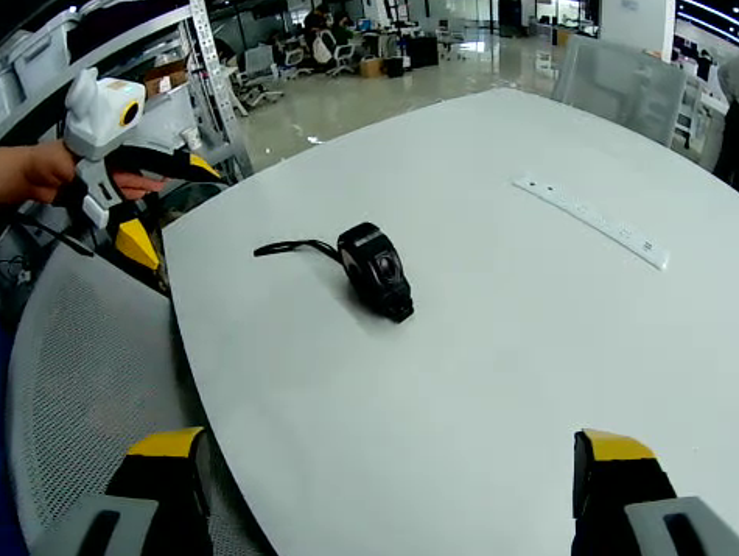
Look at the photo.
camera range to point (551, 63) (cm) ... 389
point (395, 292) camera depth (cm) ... 35
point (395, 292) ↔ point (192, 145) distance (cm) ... 119
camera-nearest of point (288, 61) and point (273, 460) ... point (273, 460)
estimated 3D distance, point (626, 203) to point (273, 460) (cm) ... 64
